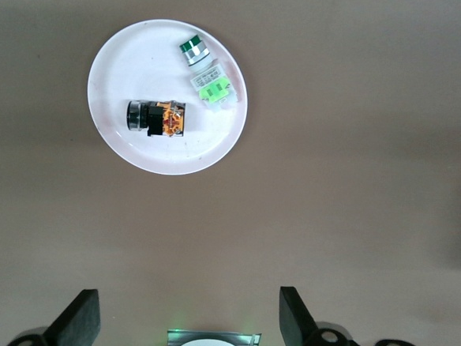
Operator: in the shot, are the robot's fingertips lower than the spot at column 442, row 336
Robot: No
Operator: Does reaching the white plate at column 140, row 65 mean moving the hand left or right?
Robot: Left
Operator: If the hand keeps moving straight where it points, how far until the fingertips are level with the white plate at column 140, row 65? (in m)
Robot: 0.202 meters
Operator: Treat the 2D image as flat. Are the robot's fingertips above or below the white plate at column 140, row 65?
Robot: Below
